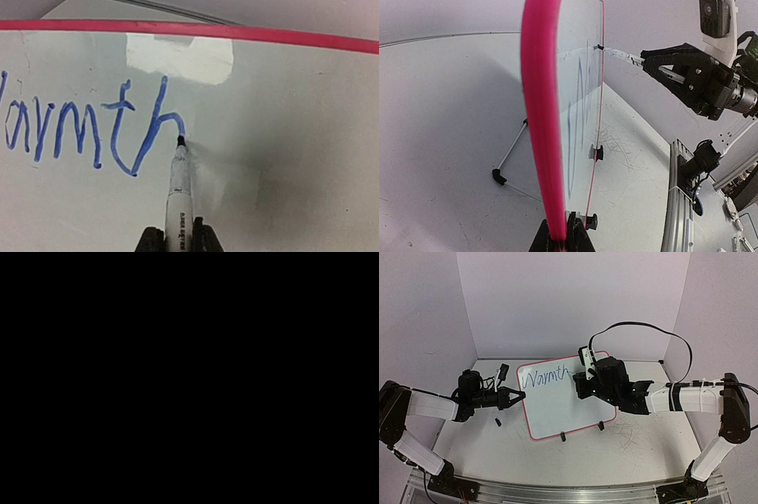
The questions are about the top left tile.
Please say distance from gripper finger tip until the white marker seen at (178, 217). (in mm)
8 mm.

